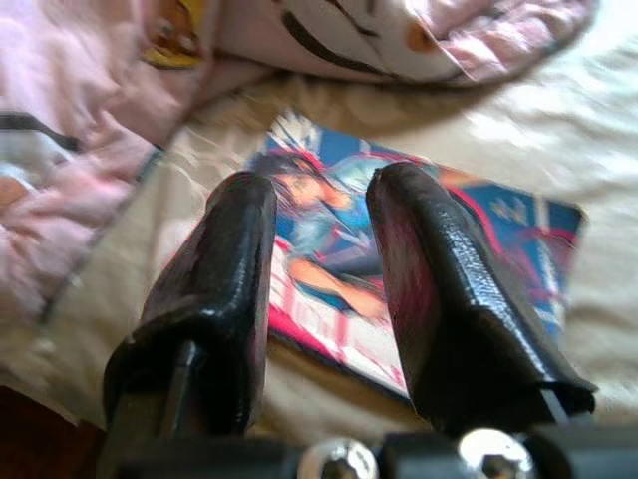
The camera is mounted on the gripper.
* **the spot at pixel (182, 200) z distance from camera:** 0.268 m
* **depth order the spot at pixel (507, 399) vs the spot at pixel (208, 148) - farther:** The spot at pixel (208, 148)
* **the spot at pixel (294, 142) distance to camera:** 0.286 m
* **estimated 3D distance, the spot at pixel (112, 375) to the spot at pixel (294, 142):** 0.234 m
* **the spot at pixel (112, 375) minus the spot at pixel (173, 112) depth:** -0.218 m
